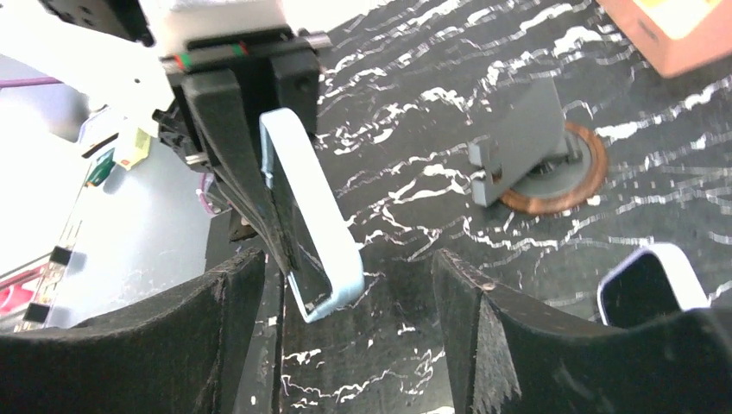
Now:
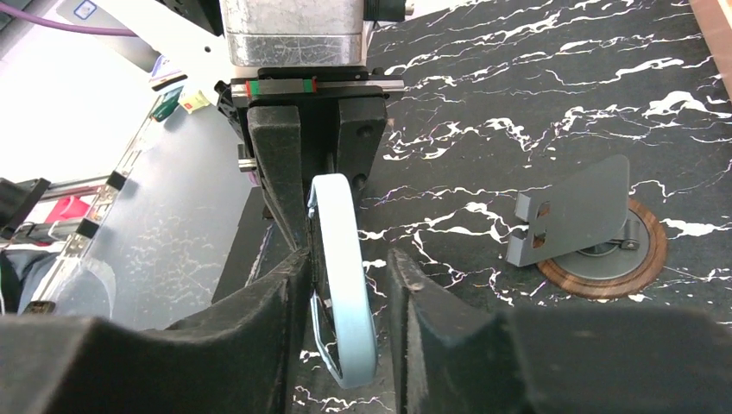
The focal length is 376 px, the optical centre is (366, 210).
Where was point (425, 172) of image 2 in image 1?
[377, 154]
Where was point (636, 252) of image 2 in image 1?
[582, 162]
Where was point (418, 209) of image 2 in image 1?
[380, 188]
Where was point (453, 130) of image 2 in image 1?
[394, 112]
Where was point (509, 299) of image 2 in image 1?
[486, 239]
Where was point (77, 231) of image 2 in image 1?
[24, 319]
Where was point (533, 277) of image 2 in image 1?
[501, 212]
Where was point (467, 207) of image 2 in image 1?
[425, 171]
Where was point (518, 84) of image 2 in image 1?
[440, 57]
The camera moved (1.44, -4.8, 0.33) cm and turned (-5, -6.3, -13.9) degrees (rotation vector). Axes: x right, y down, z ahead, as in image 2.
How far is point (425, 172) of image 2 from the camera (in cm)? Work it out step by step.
In image 1: (377, 154)
Lens distortion: small
Corrected for the turn = (377, 154) rotated by (5, 6.3, 13.9) degrees = (436, 129)
Disparity in y = 129 - 172 = -43 px
Pixels from centre = 129 - 210 = -81 px
Depth = (focal length × move down - pixels from centre × move ahead) / disparity = (376 × (-4.8) - (-81) × 0.33) / (-43) = (-1804.8 - (-26.73)) / (-43) = -1778.07 / (-43) = 41.4 cm
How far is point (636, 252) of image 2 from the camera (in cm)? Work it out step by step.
In image 1: (582, 162)
Lens distortion: small
Corrected for the turn = (582, 162) rotated by (5, 6.3, 13.9) degrees = (653, 187)
Disparity in y = 187 - 252 = -65 px
Pixels from centre = 187 - 210 = -23 px
Depth = (focal length × move down - pixels from centre × move ahead) / disparity = (376 × (-4.8) - (-23) × 0.33) / (-65) = (-1804.8 - (-7.59)) / (-65) = -1797.21 / (-65) = 27.6 cm
